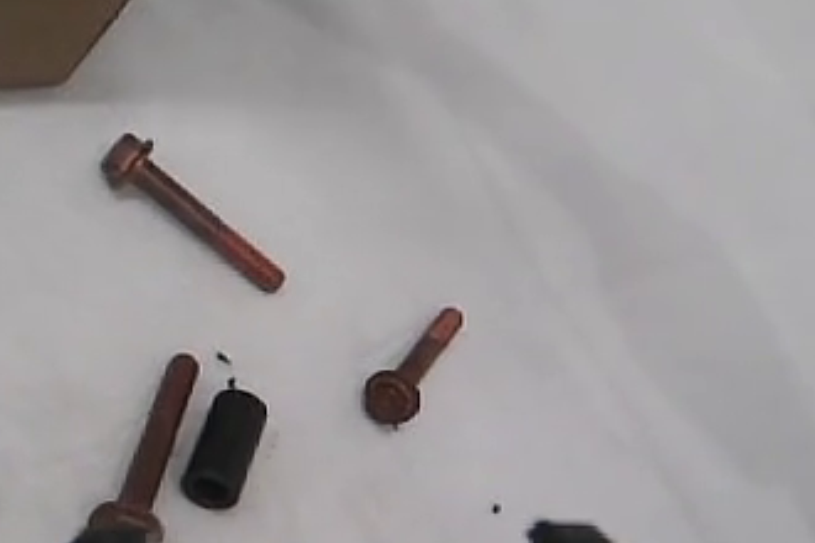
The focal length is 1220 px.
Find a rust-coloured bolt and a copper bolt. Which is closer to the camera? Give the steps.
Rust-coloured bolt: at (127, 164), depth ≈ 39.4 cm
Copper bolt: at (132, 509), depth ≈ 32.8 cm
Depths: 32.8 < 39.4
Closer: copper bolt
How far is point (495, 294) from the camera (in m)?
0.50
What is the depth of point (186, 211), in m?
0.41
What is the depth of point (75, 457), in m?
0.34
